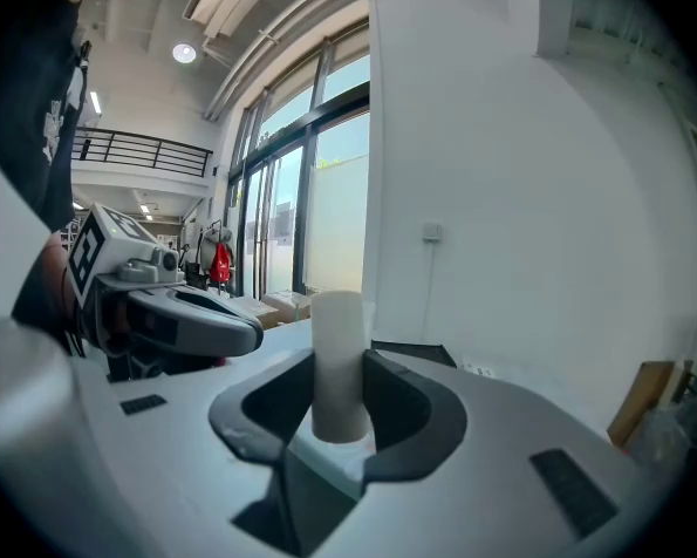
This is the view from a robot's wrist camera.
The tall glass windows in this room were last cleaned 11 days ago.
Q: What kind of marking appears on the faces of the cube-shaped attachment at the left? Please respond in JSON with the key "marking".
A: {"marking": "black and white square fiducial-style pattern"}
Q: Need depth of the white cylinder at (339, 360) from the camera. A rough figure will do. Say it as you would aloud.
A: ten centimetres
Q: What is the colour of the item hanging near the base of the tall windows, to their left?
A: The item hanging there is red.
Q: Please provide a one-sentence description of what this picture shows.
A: A wide-angle view from a gripper shows its dark jaws around a pale cylindrical object, with a second gripper-like device at the left and a bright, high-ceilinged room with tall windows behind.
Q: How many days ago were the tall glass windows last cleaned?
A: 11 days ago.
